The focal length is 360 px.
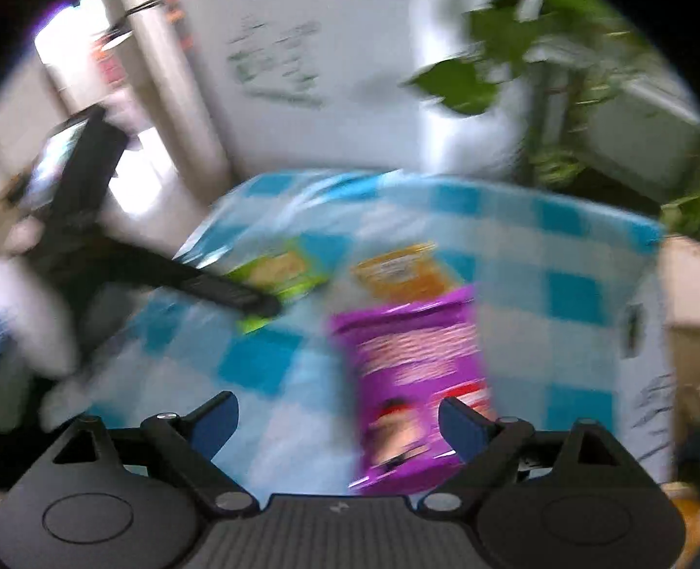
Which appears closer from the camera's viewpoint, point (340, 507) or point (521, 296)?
point (340, 507)

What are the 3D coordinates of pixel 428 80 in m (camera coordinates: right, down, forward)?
(0.059, -0.154, 0.238)

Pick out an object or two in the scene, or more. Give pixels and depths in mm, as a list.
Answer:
- green packet [282, 272]: 286 mm
- purple packet [413, 364]: 195 mm

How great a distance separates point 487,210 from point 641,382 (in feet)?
0.72

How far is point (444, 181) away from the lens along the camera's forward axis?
0.37 m

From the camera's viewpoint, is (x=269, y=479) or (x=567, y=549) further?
(x=269, y=479)

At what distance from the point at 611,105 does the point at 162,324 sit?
0.63 metres

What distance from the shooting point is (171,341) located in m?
0.27

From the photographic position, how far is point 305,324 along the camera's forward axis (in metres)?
0.26

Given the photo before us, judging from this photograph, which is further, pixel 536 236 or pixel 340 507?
pixel 536 236

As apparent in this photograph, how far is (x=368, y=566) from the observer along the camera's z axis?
39 millimetres

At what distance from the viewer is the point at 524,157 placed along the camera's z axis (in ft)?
1.75

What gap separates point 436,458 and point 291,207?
28.2cm

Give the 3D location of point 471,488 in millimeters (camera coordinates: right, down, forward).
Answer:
(23, 37, 57)

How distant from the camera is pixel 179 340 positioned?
0.881 ft

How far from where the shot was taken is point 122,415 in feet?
0.75

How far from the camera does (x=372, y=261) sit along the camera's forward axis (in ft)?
0.95

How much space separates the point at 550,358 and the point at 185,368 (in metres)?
0.26
